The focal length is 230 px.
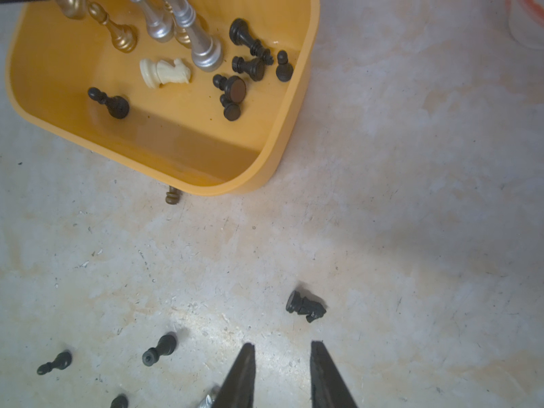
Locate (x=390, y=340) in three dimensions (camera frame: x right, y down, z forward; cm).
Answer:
(9.6, 10.3, 17.5)

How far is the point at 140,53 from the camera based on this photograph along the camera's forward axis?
0.255 meters

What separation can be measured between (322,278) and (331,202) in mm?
61

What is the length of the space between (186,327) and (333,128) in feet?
0.715

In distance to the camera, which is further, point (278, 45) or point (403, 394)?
point (278, 45)

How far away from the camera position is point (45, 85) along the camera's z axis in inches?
8.73

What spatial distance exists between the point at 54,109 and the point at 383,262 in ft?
1.050

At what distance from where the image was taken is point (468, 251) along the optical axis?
0.552 feet

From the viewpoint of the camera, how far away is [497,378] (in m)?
0.156

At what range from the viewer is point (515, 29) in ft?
0.548

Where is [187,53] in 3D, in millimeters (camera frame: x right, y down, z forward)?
(-84, -141, 242)

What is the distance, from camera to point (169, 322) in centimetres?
22.1

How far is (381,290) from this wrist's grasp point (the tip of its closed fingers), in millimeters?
122

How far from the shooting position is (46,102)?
0.724 feet

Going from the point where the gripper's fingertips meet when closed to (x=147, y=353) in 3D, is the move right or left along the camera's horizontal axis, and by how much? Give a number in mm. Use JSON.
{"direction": "left", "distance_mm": 110}

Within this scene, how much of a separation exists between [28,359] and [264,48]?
0.389 m

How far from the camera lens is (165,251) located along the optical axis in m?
0.229

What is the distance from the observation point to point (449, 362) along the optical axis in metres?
0.164

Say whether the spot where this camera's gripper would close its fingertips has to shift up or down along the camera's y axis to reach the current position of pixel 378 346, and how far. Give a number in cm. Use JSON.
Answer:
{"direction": "down", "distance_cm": 5.3}

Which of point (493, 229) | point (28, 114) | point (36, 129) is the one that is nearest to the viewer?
point (493, 229)

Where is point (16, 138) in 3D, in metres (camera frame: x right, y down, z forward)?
(-0.300, -0.072, 0.289)

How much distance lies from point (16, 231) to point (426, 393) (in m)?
0.439

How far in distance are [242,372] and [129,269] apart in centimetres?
21.2

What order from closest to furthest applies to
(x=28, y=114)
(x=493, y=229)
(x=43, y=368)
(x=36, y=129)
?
(x=493, y=229) < (x=28, y=114) < (x=43, y=368) < (x=36, y=129)

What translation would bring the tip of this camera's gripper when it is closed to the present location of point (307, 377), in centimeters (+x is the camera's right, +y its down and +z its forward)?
(2.4, 8.3, 9.4)

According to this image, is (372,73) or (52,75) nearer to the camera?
(372,73)
